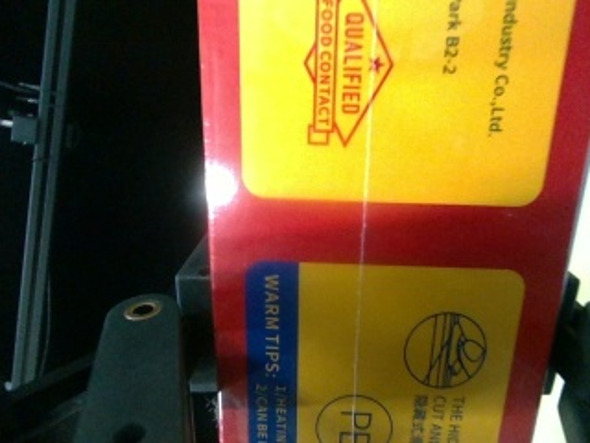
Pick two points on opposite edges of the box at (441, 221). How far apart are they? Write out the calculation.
True span ≈ 6.0 cm
Edge pixels: (209, 221), (574, 221)
Span in the image = 574 - 209 = 365 px
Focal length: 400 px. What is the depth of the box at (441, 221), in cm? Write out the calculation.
Depth = focal length × true span / span in the image = 400 × 6.0 / 365 = 6.6 cm
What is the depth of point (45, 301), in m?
0.80
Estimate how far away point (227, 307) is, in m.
0.07
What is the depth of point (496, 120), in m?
0.06
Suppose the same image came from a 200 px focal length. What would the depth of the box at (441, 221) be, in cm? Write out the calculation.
Depth = focal length × true span / span in the image = 200 × 6.0 / 365 = 3.3 cm
